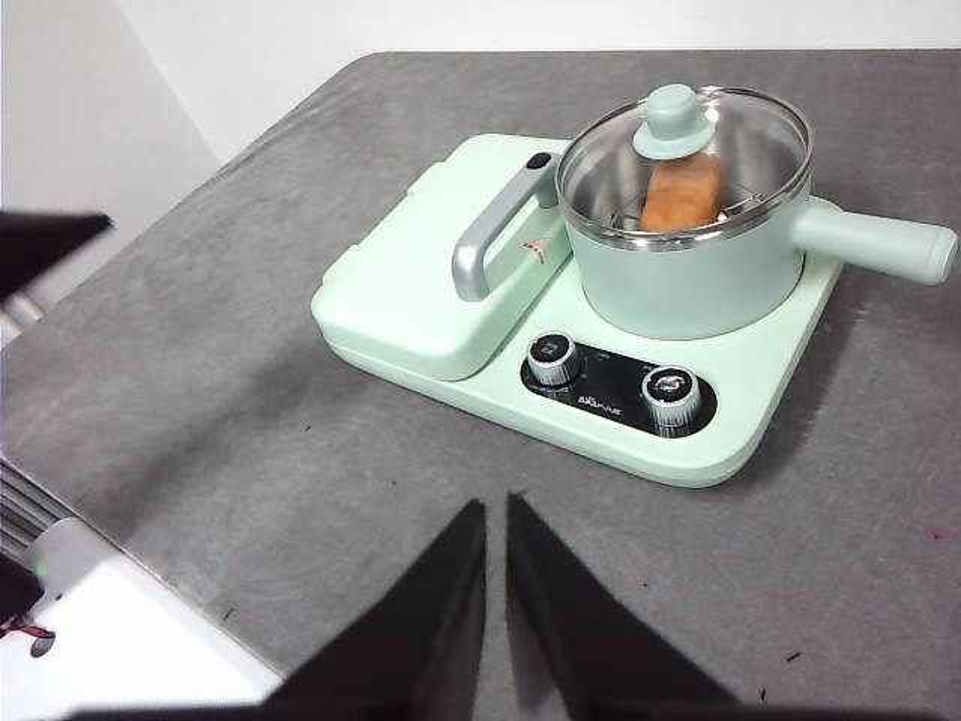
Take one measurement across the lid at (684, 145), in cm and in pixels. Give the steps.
Actual size ≈ 9.9 cm
Endpoints: (684, 86), (684, 247)
Size in the image = 247 - 86 = 161 px
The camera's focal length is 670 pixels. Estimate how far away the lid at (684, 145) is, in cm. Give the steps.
Distance = focal length * actual size / size in the image = 670 * 9.9 / 161 = 41.2 cm
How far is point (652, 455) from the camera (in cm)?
40.1
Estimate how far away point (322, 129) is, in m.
0.95
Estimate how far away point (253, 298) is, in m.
0.72
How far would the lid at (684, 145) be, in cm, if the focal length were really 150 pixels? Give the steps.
Distance = focal length * actual size / size in the image = 150 * 9.9 / 161 = 9.2 cm
